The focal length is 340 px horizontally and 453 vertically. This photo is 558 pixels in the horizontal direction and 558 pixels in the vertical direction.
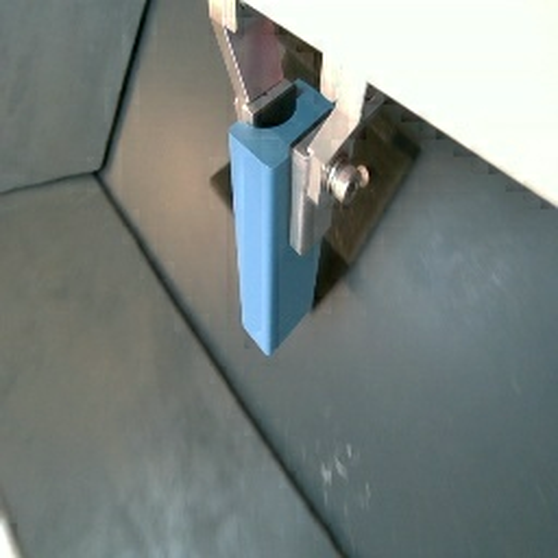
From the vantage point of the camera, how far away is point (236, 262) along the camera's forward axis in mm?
321

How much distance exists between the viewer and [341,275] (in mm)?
252

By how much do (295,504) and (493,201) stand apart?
234mm

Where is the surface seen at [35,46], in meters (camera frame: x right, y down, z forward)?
(-0.245, -0.180, 0.349)

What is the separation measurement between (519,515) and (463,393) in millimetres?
65

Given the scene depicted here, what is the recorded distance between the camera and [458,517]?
0.239m

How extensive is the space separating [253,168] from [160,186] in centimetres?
26.6

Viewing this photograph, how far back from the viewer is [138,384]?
0.333 metres

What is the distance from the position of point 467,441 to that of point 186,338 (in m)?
0.253

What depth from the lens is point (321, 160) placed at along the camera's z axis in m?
0.116

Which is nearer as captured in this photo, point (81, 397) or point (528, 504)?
point (528, 504)

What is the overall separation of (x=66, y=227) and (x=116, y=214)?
5.8 centimetres

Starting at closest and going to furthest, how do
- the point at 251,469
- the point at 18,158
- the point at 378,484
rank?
the point at 378,484 → the point at 251,469 → the point at 18,158

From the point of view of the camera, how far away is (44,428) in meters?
0.322

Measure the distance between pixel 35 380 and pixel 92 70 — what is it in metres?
0.250

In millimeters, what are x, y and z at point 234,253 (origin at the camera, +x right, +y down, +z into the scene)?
(-36, -18, 322)

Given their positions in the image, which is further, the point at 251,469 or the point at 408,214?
the point at 251,469

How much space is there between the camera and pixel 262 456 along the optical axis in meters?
0.308

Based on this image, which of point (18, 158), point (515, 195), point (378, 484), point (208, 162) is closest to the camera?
point (515, 195)

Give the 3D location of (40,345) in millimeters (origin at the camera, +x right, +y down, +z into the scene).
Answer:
(-240, 52, 349)

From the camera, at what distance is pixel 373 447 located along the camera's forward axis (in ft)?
0.878

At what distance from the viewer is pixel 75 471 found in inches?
12.17

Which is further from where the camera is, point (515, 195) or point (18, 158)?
point (18, 158)
